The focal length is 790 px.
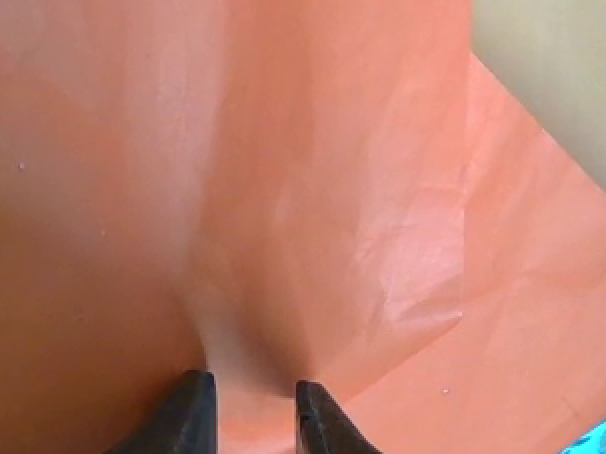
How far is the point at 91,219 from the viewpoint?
0.117 metres

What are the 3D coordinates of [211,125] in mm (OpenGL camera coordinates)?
(-15, 16, -125)

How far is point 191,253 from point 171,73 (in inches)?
1.20

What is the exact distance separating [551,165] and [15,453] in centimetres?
13.7

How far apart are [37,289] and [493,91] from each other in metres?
0.103

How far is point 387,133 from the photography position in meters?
0.151

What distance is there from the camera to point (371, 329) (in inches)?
6.62

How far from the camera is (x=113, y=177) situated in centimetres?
11.7

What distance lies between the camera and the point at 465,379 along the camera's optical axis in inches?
8.22

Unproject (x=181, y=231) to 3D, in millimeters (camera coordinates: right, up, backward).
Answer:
(-20, -1, -128)

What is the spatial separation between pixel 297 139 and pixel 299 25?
19mm

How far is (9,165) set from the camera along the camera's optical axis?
10.7 centimetres

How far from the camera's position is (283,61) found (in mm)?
129

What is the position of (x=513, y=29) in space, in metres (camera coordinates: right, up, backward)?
(0.043, 0.040, -0.168)

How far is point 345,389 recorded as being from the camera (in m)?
0.173

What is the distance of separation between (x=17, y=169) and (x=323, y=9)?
55mm

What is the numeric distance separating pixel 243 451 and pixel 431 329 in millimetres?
52

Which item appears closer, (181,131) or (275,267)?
(181,131)

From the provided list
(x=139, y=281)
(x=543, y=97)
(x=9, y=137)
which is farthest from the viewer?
(x=543, y=97)

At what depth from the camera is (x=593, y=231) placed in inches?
8.50

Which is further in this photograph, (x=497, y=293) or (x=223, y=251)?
(x=497, y=293)

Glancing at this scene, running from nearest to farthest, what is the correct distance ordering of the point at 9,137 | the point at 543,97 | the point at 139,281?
the point at 9,137 < the point at 139,281 < the point at 543,97
